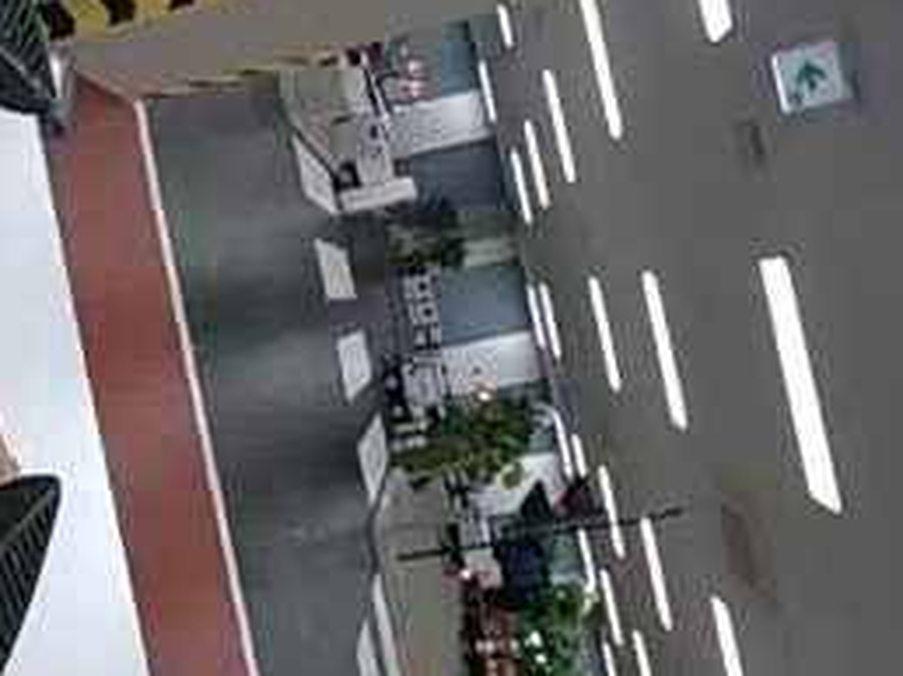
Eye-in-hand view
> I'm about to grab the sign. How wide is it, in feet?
0.7ft
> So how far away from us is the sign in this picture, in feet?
9.1ft
